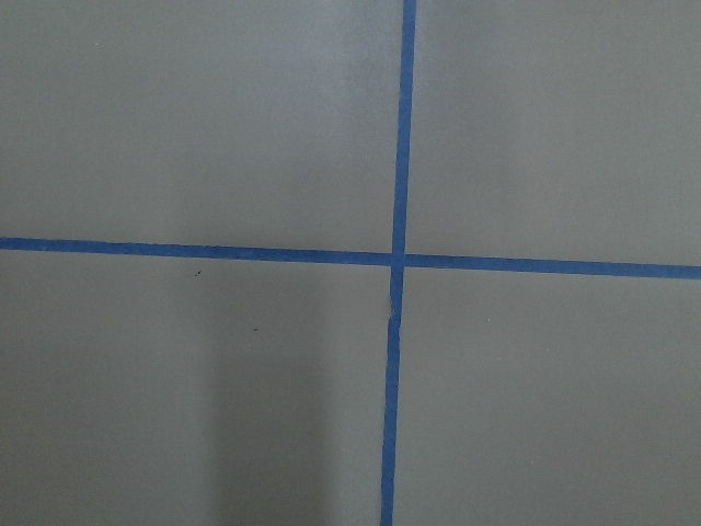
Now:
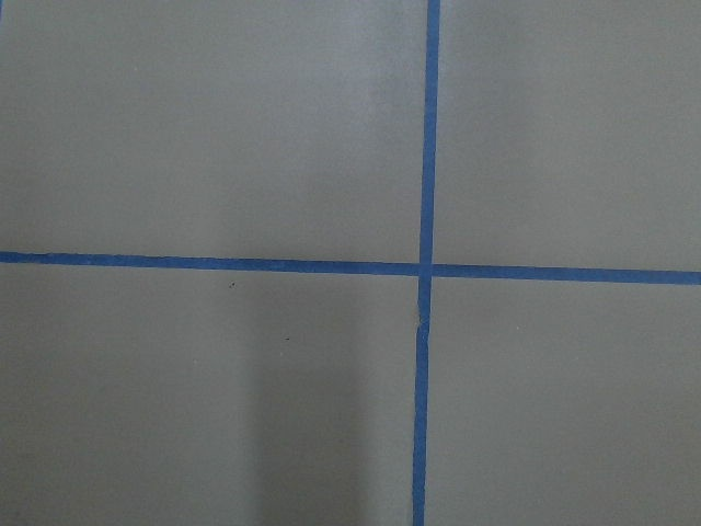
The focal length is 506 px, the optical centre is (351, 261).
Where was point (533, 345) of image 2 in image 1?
[505, 337]
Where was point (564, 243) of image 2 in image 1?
[537, 235]
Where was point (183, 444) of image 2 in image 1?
[145, 438]
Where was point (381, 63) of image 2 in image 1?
[356, 46]
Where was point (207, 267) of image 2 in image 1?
[172, 255]
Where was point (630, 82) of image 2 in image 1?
[605, 74]
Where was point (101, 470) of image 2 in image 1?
[57, 465]
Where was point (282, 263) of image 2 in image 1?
[250, 251]
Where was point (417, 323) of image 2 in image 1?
[389, 314]
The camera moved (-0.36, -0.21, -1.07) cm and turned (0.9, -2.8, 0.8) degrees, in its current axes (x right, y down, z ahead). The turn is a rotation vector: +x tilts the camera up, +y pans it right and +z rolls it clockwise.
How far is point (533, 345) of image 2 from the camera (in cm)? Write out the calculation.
In image 1: (505, 337)
Lens distortion: small
With the camera's turn undone = (505, 337) rotated by (-0.9, 2.8, -0.8) degrees = (534, 344)
Shift in x = 534 - 533 = 1 px, too small to triangulate
Estimated depth ≈ 39.3 cm
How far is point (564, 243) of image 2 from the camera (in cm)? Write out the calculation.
In image 1: (537, 235)
Lens distortion: small
With the camera's turn undone = (537, 235) rotated by (-0.9, 2.8, -0.8) degrees = (565, 240)
Shift in y = 240 - 243 = -3 px, too small to triangulate
Estimated depth ≈ 39.5 cm
